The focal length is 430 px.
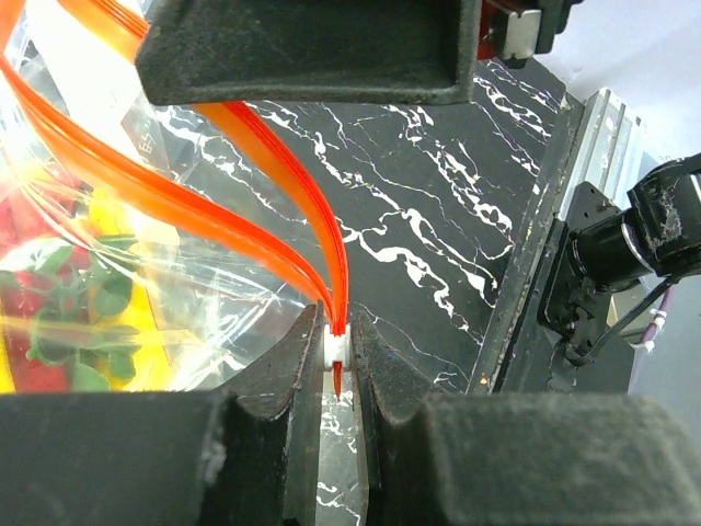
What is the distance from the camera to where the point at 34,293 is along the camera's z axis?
0.757ft

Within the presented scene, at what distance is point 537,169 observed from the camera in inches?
18.21

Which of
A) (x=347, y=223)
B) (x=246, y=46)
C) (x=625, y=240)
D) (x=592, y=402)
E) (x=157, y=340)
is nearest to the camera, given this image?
(x=592, y=402)

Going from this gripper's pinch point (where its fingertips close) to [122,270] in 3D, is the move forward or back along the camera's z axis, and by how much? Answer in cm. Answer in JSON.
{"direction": "forward", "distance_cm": 10.5}

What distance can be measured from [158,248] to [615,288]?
16.16 inches

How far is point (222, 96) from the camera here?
0.336 ft

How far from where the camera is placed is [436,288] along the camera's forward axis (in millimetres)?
350

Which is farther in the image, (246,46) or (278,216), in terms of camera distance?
(278,216)

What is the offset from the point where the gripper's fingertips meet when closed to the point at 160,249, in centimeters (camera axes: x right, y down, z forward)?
(-11.3, -2.9, 12.1)

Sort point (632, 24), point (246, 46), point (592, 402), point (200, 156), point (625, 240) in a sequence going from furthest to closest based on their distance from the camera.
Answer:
1. point (632, 24)
2. point (625, 240)
3. point (200, 156)
4. point (246, 46)
5. point (592, 402)

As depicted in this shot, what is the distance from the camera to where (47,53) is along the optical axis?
28.8 centimetres

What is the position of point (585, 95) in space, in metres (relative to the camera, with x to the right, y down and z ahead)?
(0.333, -0.233, 0.581)

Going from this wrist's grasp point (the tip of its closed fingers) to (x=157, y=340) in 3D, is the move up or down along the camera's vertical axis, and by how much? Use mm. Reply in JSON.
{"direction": "down", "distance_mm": 25}

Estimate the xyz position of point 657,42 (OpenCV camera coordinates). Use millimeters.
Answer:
(380, -270, 512)

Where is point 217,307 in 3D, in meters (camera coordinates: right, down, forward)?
(-0.080, 0.027, 0.275)

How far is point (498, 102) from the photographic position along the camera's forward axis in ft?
1.56

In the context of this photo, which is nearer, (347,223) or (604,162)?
(347,223)

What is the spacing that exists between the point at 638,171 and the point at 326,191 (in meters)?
0.44

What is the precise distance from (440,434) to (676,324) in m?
0.56

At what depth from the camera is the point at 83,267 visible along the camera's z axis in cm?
24.5

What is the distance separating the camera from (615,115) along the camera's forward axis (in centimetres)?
56.6

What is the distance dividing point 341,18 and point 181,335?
0.709 feet

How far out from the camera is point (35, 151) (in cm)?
26.0

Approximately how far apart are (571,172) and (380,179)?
26.0 centimetres

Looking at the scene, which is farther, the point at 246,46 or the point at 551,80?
the point at 551,80

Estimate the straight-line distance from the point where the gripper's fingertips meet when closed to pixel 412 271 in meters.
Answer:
0.20

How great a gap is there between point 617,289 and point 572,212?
0.09 m
